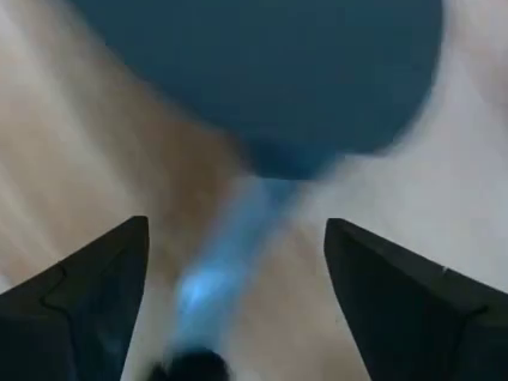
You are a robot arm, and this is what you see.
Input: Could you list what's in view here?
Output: A dark teal round-headed utensil, two dark gripper jaws, a pale brown surface
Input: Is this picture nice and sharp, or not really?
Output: Not really, it's quite blurry
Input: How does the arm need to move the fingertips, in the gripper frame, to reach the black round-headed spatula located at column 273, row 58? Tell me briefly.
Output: I'd say 0.9 cm right, 4.6 cm up and 1.7 cm forward.
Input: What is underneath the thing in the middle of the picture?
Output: It is above a pale brown surface that looks like wood.
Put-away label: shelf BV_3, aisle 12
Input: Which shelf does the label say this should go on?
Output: The label says it should go on shelf BV_3.
